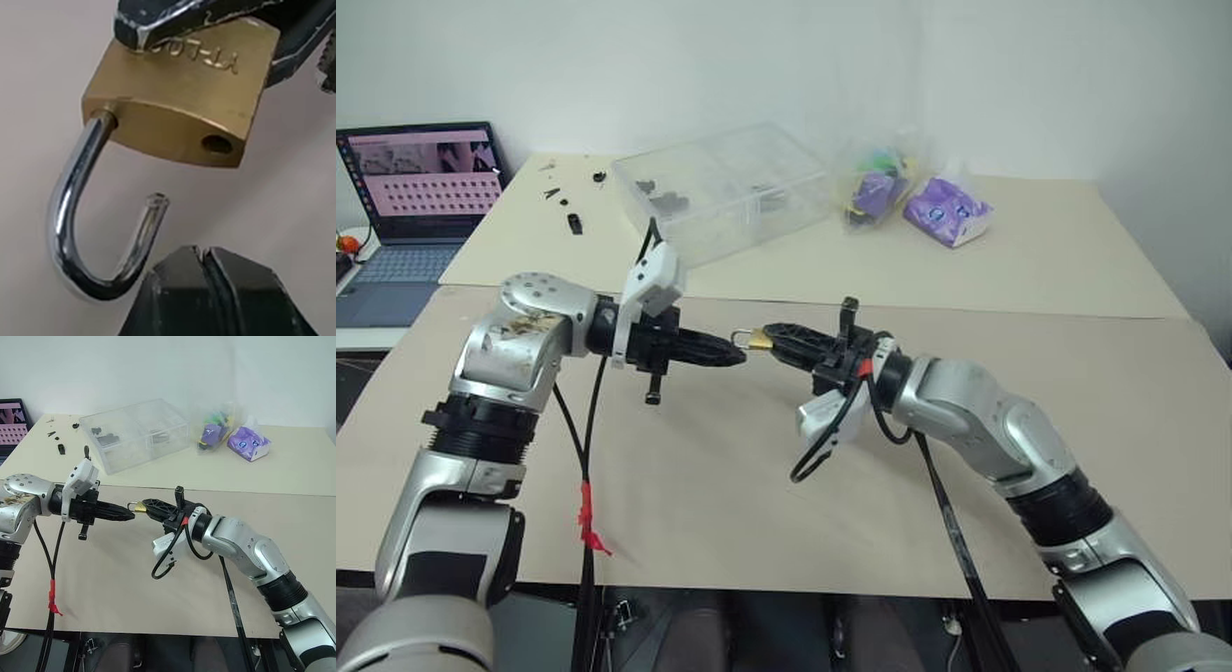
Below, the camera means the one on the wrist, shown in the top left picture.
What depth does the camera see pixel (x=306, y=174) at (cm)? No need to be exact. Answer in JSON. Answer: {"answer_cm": 26}
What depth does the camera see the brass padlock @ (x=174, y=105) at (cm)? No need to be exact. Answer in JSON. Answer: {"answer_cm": 9}
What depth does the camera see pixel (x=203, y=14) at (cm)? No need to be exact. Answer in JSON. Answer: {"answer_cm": 10}
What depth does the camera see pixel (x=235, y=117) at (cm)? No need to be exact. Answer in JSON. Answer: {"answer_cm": 10}
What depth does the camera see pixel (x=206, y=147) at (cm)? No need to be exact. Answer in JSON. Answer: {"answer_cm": 10}
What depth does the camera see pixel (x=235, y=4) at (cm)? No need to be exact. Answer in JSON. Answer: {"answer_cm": 10}
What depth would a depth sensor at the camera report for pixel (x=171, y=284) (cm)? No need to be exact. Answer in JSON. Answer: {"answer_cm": 8}
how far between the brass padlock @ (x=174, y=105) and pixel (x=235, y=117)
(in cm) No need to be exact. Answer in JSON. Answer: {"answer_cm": 1}
